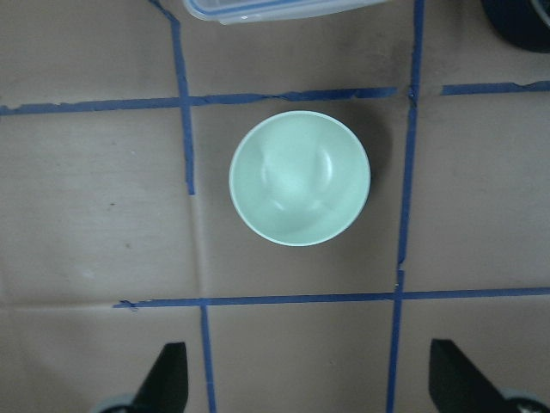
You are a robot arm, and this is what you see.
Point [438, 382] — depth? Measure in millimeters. Approximately 138 mm
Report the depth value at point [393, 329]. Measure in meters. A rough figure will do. Approximately 0.49 m
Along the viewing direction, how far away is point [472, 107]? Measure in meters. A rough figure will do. Approximately 0.41 m
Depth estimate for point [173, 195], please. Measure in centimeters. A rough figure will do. Approximately 45 cm
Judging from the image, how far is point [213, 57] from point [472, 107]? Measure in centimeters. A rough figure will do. Approximately 27 cm
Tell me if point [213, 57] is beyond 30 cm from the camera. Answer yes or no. Yes
